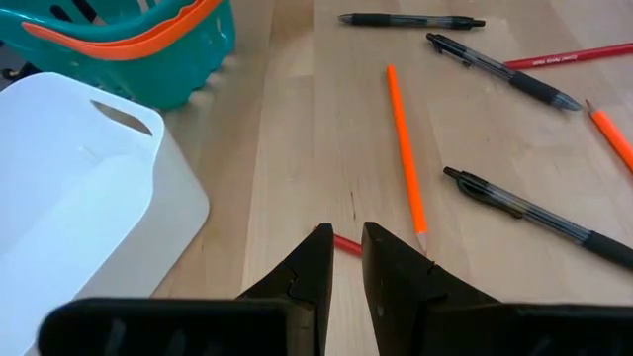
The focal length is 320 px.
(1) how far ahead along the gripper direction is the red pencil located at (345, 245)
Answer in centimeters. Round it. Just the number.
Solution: 8
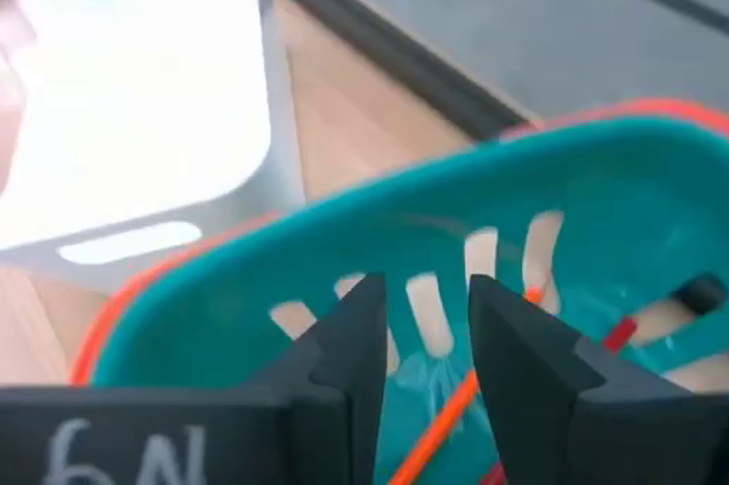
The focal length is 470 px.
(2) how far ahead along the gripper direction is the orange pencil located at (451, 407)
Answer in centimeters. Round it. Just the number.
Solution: 6
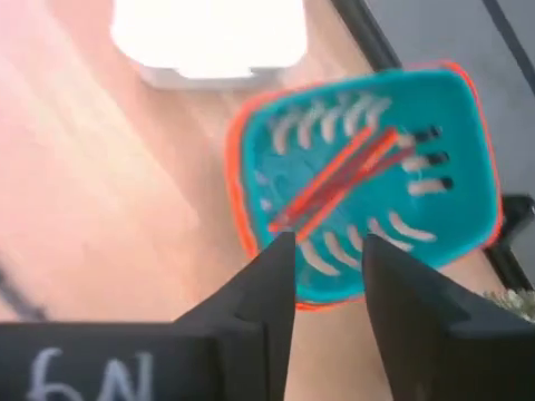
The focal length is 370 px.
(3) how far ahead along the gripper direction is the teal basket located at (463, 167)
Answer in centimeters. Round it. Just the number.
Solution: 24
